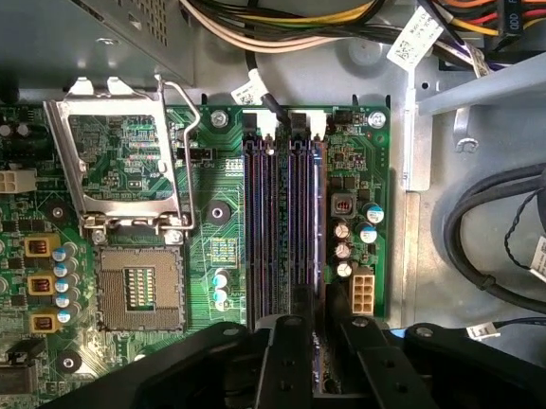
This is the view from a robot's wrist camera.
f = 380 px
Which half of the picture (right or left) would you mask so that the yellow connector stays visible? left
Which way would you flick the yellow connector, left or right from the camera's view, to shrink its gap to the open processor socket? left
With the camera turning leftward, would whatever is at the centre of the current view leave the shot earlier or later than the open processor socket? earlier
